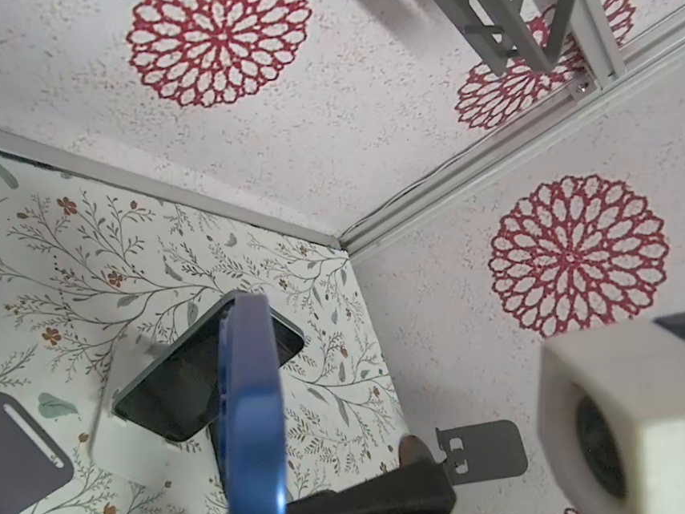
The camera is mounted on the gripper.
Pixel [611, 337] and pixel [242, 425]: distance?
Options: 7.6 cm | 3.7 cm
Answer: 7.6 cm
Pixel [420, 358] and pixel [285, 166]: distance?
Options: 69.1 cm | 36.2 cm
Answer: 36.2 cm
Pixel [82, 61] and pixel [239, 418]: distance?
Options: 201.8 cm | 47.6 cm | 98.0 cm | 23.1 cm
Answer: 47.6 cm
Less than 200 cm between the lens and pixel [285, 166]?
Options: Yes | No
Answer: Yes
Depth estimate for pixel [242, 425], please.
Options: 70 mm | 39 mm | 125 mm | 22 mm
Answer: 70 mm
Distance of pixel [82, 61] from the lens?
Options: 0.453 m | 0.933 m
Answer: 0.453 m
